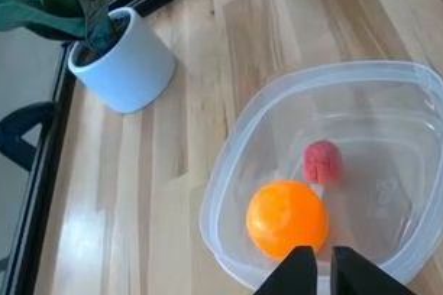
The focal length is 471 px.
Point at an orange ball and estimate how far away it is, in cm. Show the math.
Position in the image: (287, 217)
Edge pixels: (246, 226), (325, 210)
Apparent size = sqrt((325 - 246)**2 + (226 - 210)**2) = 81 px
Real size ~ 5.3 cm
Depth = focal length * real size / apparent size = 471 * 5.3 / 81 = 30.8 cm
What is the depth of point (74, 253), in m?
0.440
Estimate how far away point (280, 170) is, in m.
0.376
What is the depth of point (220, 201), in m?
0.386
